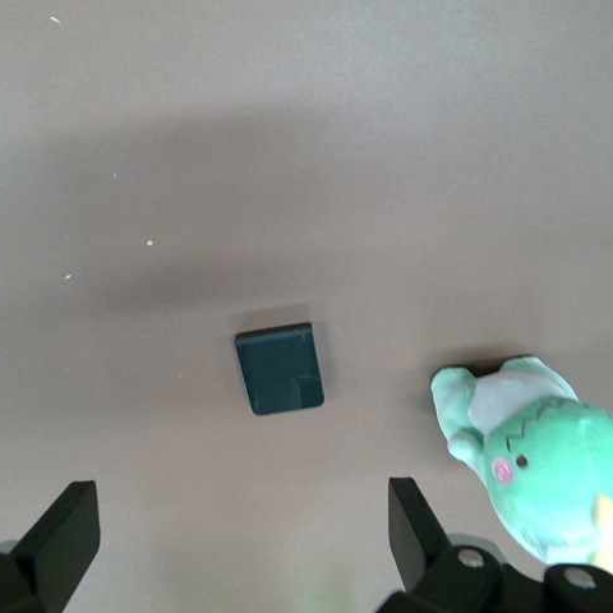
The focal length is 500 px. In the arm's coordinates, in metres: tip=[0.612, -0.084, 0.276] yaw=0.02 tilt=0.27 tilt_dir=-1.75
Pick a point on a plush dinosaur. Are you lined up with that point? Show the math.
Plush dinosaur: at (563, 469)
Going straight down, the gripper lands at: (278, 253)
Offset right in the image ≈ 0.184 m
Offset up in the image ≈ -0.094 m
Image right, in the arm's axes = (cos(yaw), sin(yaw)) = (cos(0.02), sin(0.02)) = (1.000, 0.020)
Image up, in the arm's axes = (-sin(yaw), cos(yaw)) = (-0.020, 1.000)
Move = offset right × image right + offset up × image up = 0.184 × (1.000, 0.020) + (-0.094) × (-0.020, 1.000) = (0.186, -0.090) m
New position = tip + move = (0.612, -0.084) + (0.186, -0.090) = (0.798, -0.174) m
Length of the move = √(0.186² + (-0.090)²) = 0.207 m
Lined up (within 0.02 m)? 0.207 ≥ 0.02, so no
